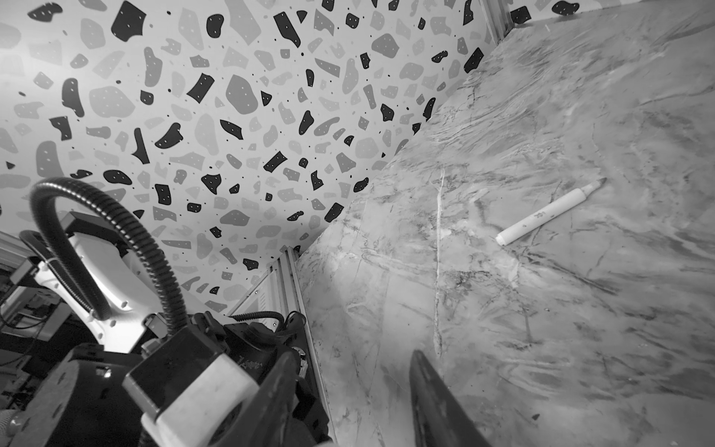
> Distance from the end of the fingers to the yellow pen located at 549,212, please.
12.0 in.
